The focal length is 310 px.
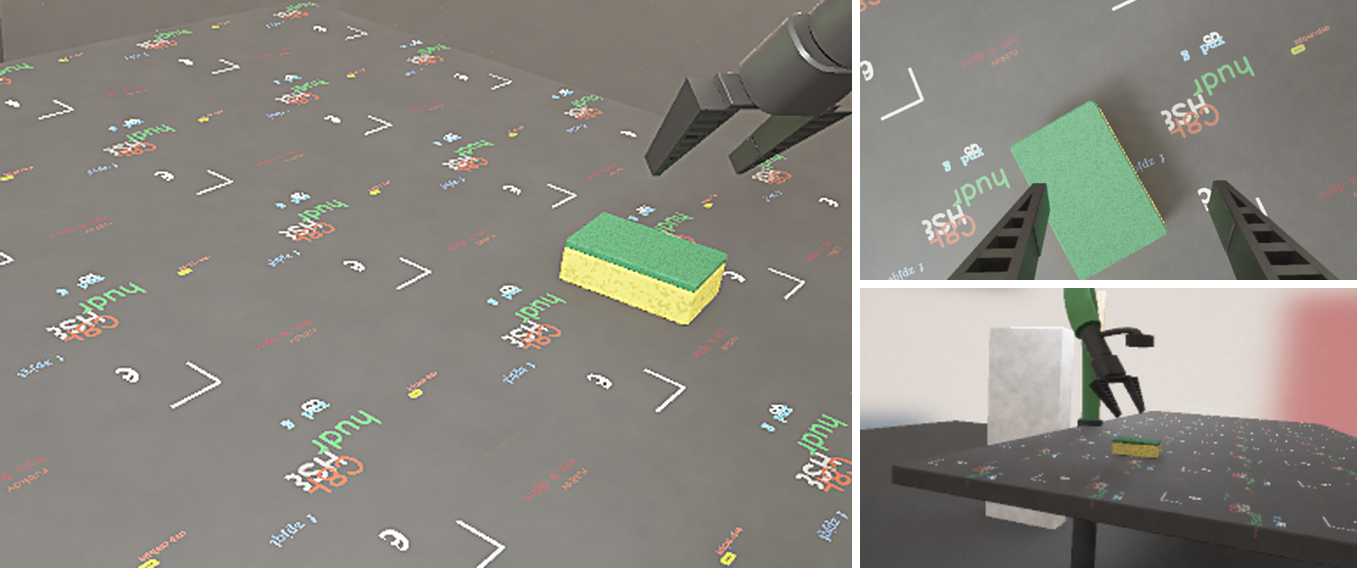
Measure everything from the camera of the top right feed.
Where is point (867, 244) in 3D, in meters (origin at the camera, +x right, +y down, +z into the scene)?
(-0.182, 0.079, 0.236)

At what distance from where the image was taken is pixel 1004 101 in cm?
23.5

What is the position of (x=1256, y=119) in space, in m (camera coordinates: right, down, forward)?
(0.106, -0.015, 0.216)

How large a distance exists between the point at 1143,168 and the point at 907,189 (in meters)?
0.179

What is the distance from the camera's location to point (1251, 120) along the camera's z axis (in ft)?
0.710

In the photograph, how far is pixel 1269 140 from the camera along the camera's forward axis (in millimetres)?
214

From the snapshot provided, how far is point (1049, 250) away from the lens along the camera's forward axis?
0.731 ft

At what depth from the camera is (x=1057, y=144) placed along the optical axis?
7.70 inches

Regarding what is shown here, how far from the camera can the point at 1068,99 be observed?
0.230 metres

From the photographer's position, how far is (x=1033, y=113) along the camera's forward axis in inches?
9.12

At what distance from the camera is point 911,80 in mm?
243

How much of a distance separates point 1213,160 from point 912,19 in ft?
0.835

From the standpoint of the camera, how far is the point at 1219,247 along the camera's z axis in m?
0.212

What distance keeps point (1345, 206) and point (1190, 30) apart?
0.539 feet

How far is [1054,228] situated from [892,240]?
137 millimetres

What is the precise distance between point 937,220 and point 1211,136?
0.696 ft

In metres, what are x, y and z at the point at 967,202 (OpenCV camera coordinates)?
(-0.105, 0.047, 0.231)
